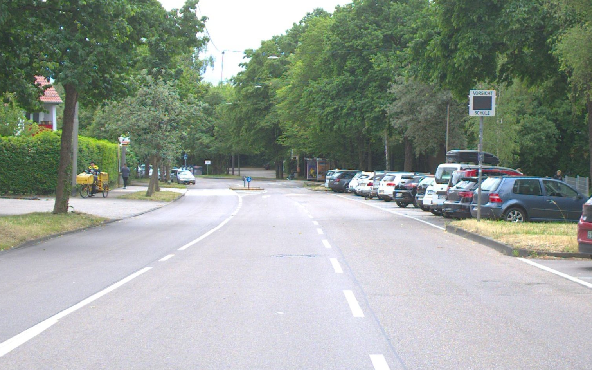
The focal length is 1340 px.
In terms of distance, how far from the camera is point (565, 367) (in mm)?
10481

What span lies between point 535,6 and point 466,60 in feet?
8.10

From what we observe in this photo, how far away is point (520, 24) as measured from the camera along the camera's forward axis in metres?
37.3

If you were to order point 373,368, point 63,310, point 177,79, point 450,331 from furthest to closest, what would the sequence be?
point 177,79 → point 63,310 → point 450,331 → point 373,368

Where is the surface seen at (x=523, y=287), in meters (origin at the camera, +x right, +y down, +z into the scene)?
(3.04, 1.36, 17.85)

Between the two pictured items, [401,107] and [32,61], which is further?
[401,107]

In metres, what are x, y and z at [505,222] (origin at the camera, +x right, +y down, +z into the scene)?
(4.90, 0.88, 31.31)

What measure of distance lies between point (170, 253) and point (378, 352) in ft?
44.5

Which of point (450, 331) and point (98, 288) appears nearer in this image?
point (450, 331)

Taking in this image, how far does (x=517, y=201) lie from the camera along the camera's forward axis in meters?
35.0

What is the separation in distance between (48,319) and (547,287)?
6991 mm

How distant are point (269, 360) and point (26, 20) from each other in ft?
63.0

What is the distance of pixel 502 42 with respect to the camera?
3766 cm

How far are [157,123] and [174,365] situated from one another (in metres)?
53.6

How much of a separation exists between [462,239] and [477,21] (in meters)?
10.8

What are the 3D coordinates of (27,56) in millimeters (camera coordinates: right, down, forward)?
(-5929, -2826, 29708)

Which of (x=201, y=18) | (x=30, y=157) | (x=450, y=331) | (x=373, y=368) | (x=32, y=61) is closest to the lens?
(x=373, y=368)

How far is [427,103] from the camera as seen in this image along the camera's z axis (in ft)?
254

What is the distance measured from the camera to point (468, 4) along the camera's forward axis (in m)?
39.8

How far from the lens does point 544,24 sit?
37.0 m

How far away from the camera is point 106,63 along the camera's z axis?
3387cm

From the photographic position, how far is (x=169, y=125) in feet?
219

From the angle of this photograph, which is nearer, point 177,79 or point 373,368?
point 373,368
